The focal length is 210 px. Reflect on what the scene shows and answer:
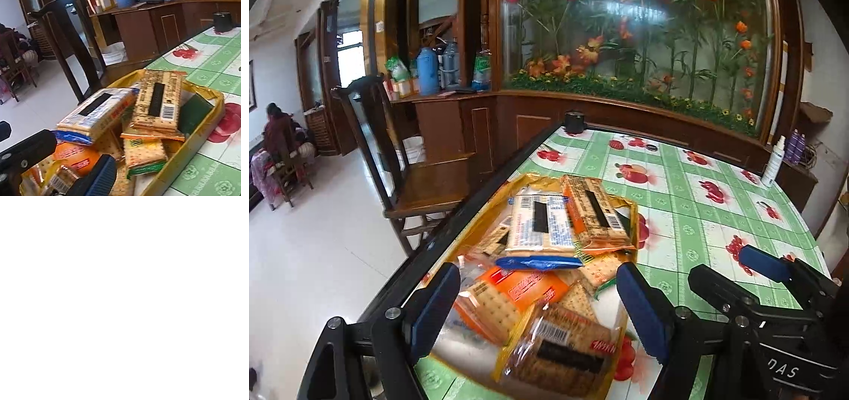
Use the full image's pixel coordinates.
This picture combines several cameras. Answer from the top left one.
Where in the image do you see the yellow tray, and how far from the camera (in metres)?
(175, 168), 0.214 metres

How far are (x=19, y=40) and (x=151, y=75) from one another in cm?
336.1

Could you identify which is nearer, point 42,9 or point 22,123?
point 42,9

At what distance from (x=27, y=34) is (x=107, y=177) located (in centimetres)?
506.2

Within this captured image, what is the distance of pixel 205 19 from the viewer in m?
1.269

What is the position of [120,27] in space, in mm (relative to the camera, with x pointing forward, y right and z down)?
(1743, -21, -607)

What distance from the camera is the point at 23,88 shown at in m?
3.287

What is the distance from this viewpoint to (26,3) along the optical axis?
157.27 inches

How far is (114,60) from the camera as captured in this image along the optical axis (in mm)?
1921

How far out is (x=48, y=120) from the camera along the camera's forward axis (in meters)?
2.119

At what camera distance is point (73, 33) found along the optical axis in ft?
3.401

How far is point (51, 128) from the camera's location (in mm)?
1975

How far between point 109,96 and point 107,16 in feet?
6.587

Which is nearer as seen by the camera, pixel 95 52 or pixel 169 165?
pixel 169 165

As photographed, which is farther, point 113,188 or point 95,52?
point 95,52

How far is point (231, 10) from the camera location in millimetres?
1087

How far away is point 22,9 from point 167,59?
483.1 cm

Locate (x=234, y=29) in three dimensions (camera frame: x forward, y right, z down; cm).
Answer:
(54.1, 34.1, -21.9)
